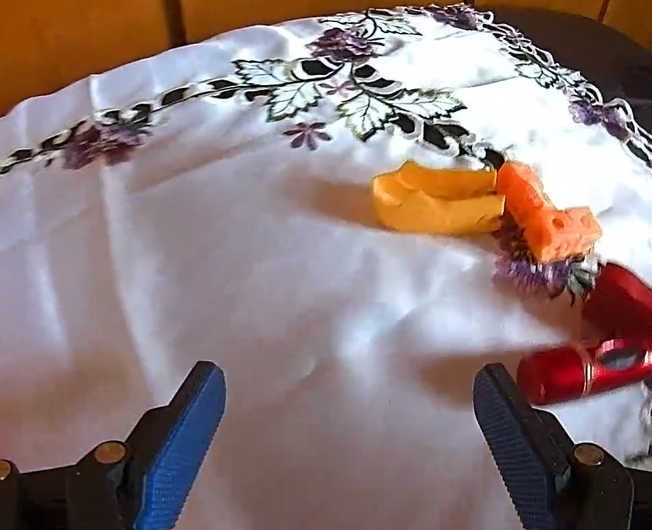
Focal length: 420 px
1. What's the front-to-back distance from the white embroidered tablecloth located at 228,270 to the surface at 399,158, relative to the camera? [mm]
50 millimeters
2. What's the range from the camera to the red cylinder located at 589,373? [mm]
142 millimeters
3. Please compare the surface at 637,53 and the surface at 399,152 and say which is nearer to the camera.
the surface at 399,152
4. Work out how much farther the surface at 213,296 lies from the camera than the surface at 405,474 does. [mm]
43 millimeters
